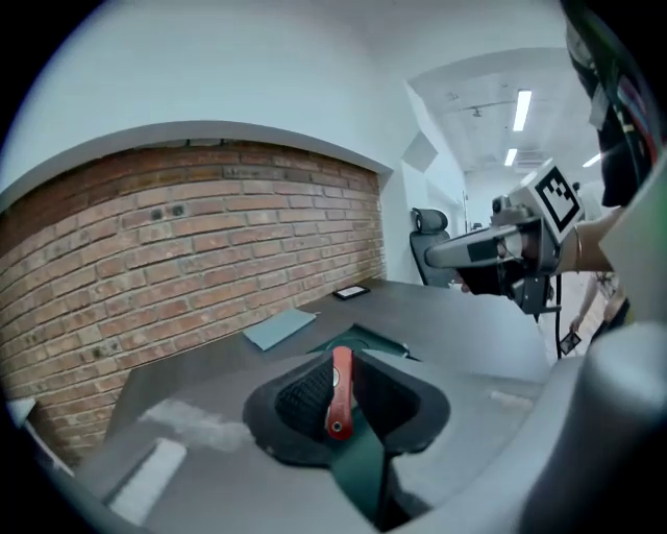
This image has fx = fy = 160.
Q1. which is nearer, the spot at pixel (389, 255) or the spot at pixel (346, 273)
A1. the spot at pixel (346, 273)

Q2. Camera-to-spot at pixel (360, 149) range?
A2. 642 millimeters

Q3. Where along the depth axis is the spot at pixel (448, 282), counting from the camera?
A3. 860 millimeters

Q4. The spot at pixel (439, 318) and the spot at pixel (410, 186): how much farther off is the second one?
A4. 461 millimeters

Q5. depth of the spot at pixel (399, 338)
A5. 374 millimeters

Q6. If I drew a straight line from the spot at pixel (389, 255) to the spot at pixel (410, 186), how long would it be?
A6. 476 millimeters

